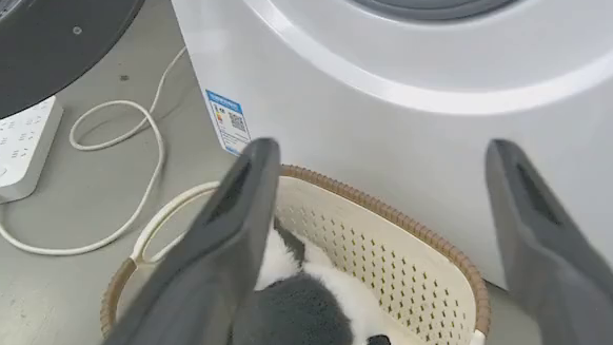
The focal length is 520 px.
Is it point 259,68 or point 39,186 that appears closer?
point 259,68

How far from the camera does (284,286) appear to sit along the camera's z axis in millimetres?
489

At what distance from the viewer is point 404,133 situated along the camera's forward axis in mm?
491

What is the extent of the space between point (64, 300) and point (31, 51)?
1.064ft

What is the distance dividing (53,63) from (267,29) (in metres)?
0.207

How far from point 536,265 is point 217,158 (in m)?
0.762

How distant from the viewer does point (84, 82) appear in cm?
107.2

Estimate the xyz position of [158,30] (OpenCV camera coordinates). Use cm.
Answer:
(-33.6, -32.7, 120.5)

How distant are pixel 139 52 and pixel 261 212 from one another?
3.701ft

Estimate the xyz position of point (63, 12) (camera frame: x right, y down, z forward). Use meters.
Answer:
(-0.223, -0.149, 0.492)

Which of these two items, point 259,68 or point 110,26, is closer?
point 110,26

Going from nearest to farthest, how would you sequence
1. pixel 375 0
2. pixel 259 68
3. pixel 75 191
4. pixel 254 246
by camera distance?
pixel 254 246 → pixel 375 0 → pixel 259 68 → pixel 75 191

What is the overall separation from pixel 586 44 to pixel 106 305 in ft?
1.417

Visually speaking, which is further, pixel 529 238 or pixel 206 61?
pixel 206 61

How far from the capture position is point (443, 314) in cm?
49.8

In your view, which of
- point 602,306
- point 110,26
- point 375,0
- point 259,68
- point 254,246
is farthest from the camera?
point 259,68

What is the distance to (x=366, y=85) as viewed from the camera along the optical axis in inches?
19.52

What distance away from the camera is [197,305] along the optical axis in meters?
0.081

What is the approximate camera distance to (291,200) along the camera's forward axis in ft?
1.890

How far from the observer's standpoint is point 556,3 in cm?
33.4

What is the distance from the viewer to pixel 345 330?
44.7 centimetres

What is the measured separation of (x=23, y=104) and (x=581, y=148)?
51.3 cm

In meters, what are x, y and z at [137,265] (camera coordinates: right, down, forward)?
(-0.153, 0.083, 0.505)
